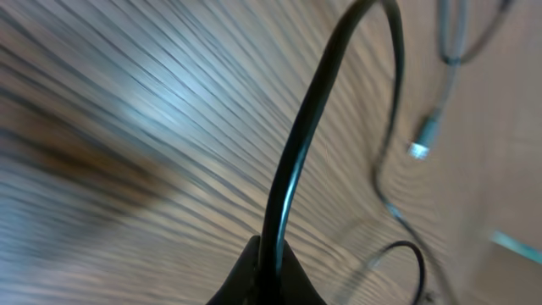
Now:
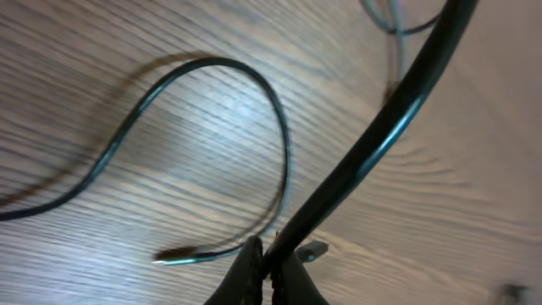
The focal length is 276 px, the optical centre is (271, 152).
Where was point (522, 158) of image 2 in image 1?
[464, 187]
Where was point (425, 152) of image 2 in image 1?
[423, 175]
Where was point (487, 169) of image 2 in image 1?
[447, 195]
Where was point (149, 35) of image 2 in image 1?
out of view
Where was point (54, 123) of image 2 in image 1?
[113, 73]
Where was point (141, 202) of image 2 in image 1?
[193, 208]
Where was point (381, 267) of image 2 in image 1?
[366, 281]
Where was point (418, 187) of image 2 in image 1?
[410, 207]
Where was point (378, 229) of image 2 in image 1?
[375, 245]
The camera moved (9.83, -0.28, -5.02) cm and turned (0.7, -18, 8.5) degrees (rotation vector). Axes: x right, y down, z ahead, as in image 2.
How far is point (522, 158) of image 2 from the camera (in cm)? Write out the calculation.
Same point in image 1: (464, 187)
Lens distortion: small
With the camera's turn undone = (464, 187) rotated by (-0.7, 18, -8.5) degrees = (642, 156)
Shift in x = 642 - 522 = 120 px
Pixels from centre = 642 - 271 = 371 px
Depth = (focal length * move right - pixels from centre * move ahead) / shift = (276 * 9.83 - 371 * (-5.02)) / 120 = (2713.08 - (-1862.42)) / 120 = 4575.5 / 120 = 38.1 cm
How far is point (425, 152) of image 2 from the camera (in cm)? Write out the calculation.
Same point in image 1: (423, 175)
Lens distortion: small
With the camera's turn undone = (423, 175) rotated by (-0.7, 18, -8.5) degrees = (568, 149)
Shift in x = 568 - 425 = 143 px
Pixels from centre = 568 - 271 = 297 px
Depth = (focal length * move right - pixels from centre * move ahead) / shift = (276 * 9.83 - 297 * (-5.02)) / 143 = (2713.08 - (-1490.94)) / 143 = 4204.02 / 143 = 29.4 cm
